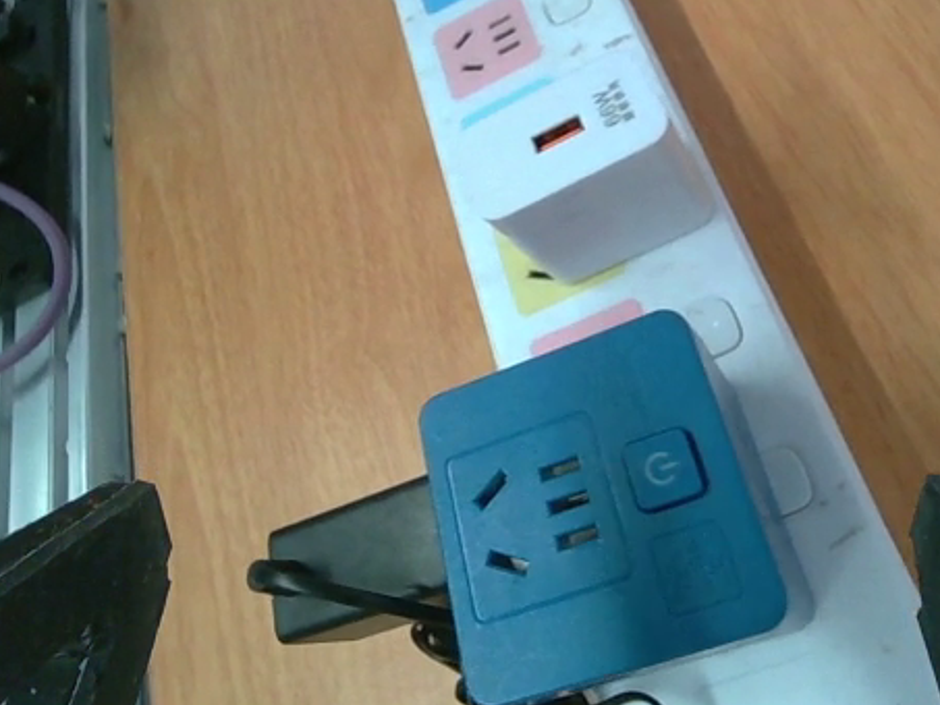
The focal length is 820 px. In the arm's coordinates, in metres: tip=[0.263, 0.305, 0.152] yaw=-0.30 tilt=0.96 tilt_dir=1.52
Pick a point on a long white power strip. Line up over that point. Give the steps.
Long white power strip: pixel (511, 3)
Where the gripper would land: (639, 564)
Error right in the picture: about -0.047 m
Error up in the picture: about 0.187 m
Picture right, in the arm's axes = (cos(yaw), sin(yaw)) = (cos(-0.30), sin(-0.30)) = (0.955, -0.296)
Picture up, in the arm's axes = (-sin(yaw), cos(yaw)) = (0.296, 0.955)
Move = error right * picture right + error up * picture up = -0.047 * (0.955, -0.296) + 0.187 * (0.296, 0.955) = (0.010, 0.192) m
Target = tip + move = (0.263, 0.305) + (0.010, 0.192) = (0.273, 0.497) m
Distance to move = sqrt(0.010^2 + 0.192^2) = 0.192 m
Lined up before moving (within 0.02 m)? 0.192 >= 0.02, so no
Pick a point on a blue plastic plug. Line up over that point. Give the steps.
Blue plastic plug: pixel (604, 544)
Where the gripper would land: (639, 564)
Error right in the picture: about -0.006 m
Error up in the picture: about 0.003 m
Picture right, in the arm's axes = (cos(yaw), sin(yaw)) = (cos(-0.30), sin(-0.30)) = (0.955, -0.296)
Picture up, in the arm's axes = (-sin(yaw), cos(yaw)) = (0.296, 0.955)
Move = error right * picture right + error up * picture up = -0.006 * (0.955, -0.296) + 0.003 * (0.296, 0.955) = (-0.005, 0.005) m
Target = tip + move = (0.263, 0.305) + (-0.005, 0.005) = (0.258, 0.310) m
Distance to move = sqrt((-0.005)^2 + 0.005^2) = 0.007 m
Lined up before moving (within 0.02 m)? 0.007 < 0.02, so yes
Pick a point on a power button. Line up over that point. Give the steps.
Power button: pixel (665, 469)
Where the gripper would land: (639, 564)
Error right in the picture: about 0.006 m
Error up in the picture: about 0.015 m
Picture right, in the arm's axes = (cos(yaw), sin(yaw)) = (cos(-0.30), sin(-0.30)) = (0.955, -0.296)
Picture up, in the arm's axes = (-sin(yaw), cos(yaw)) = (0.296, 0.955)
Move = error right * picture right + error up * picture up = 0.006 * (0.955, -0.296) + 0.015 * (0.296, 0.955) = (0.010, 0.013) m
Target = tip + move = (0.263, 0.305) + (0.010, 0.013) = (0.273, 0.318) m
Distance to move = sqrt(0.010^2 + 0.013^2) = 0.016 m
Lined up before moving (within 0.02 m)? 0.016 < 0.02, so yes
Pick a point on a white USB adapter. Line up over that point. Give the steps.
White USB adapter: pixel (582, 171)
Where the gripper would land: (639, 564)
Error right in the picture: about -0.010 m
Error up in the picture: about 0.084 m
Picture right, in the arm's axes = (cos(yaw), sin(yaw)) = (cos(-0.30), sin(-0.30)) = (0.955, -0.296)
Picture up, in the arm's axes = (-sin(yaw), cos(yaw)) = (0.296, 0.955)
Move = error right * picture right + error up * picture up = -0.010 * (0.955, -0.296) + 0.084 * (0.296, 0.955) = (0.015, 0.083) m
Target = tip + move = (0.263, 0.305) + (0.015, 0.083) = (0.278, 0.388) m
Distance to move = sqrt(0.015^2 + 0.083^2) = 0.084 m
Lined up before moving (within 0.02 m)? 0.084 >= 0.02, so no
